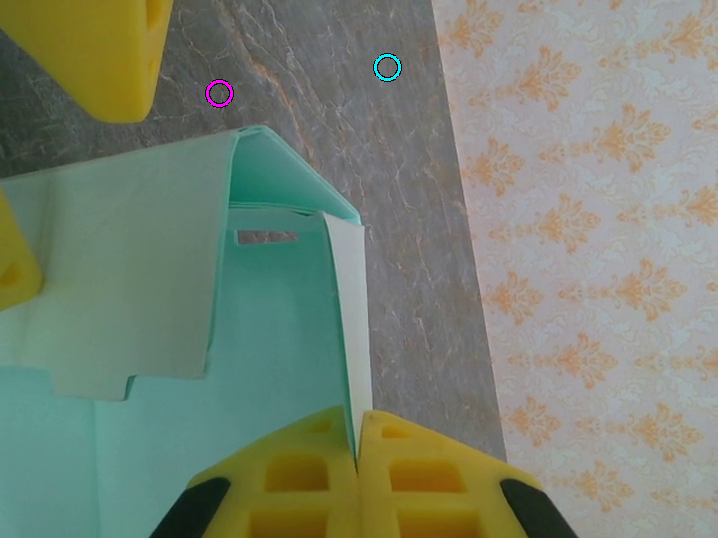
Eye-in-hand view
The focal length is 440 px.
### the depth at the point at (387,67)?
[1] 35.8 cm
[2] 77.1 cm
1

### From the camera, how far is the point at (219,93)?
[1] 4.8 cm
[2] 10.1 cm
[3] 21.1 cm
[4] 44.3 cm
3

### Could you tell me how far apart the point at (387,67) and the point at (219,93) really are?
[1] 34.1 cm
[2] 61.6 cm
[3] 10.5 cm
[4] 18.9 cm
4

